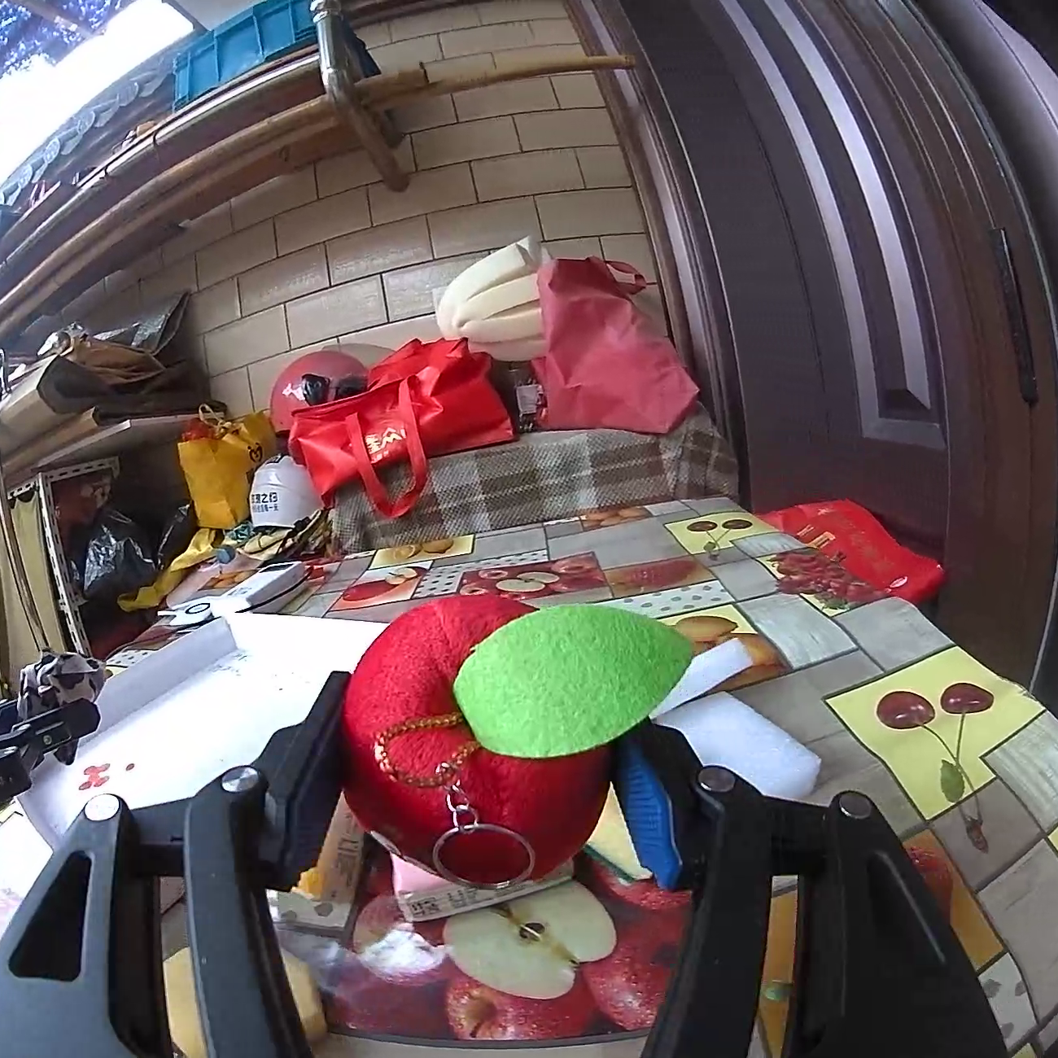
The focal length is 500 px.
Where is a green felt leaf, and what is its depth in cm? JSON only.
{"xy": [562, 683], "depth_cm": 8.7}
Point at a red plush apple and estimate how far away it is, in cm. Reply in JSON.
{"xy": [472, 766], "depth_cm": 8.7}
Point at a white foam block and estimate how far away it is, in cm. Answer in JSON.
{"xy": [734, 741], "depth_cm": 21.5}
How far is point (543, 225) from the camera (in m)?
1.037
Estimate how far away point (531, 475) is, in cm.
85.6
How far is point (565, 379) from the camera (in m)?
0.806
